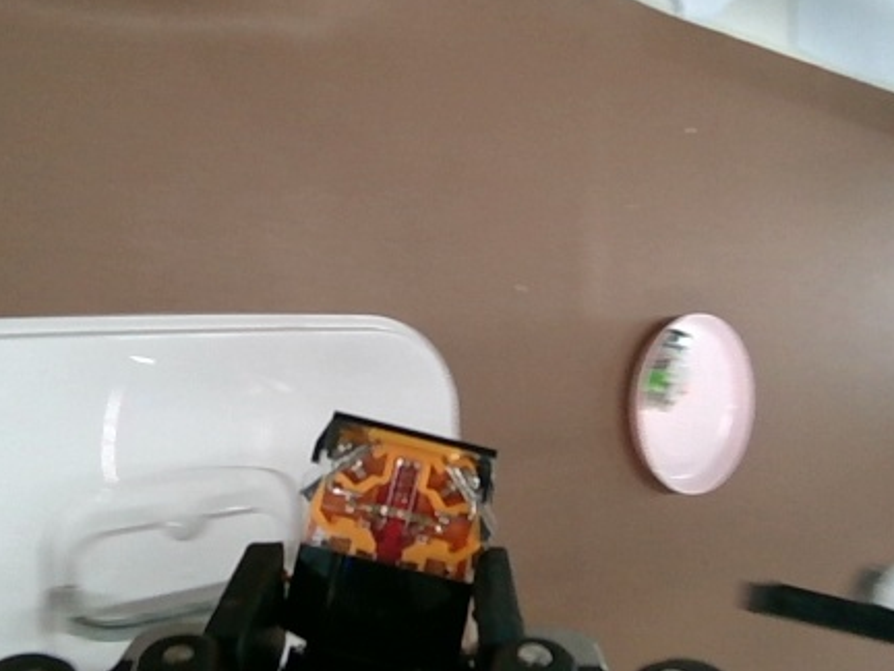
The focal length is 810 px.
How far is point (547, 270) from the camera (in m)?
0.707
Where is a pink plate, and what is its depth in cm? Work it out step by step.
Pixel: (692, 394)
Opposite edges: (692, 315), (692, 493)
Apparent span = 493 − 315 = 178 px
True span ≈ 18.1 cm
Depth = focal length × true span ÷ apparent span = 810 × 18.1 ÷ 178 = 82.4 cm
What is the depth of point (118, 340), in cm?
35.2
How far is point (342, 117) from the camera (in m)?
0.587
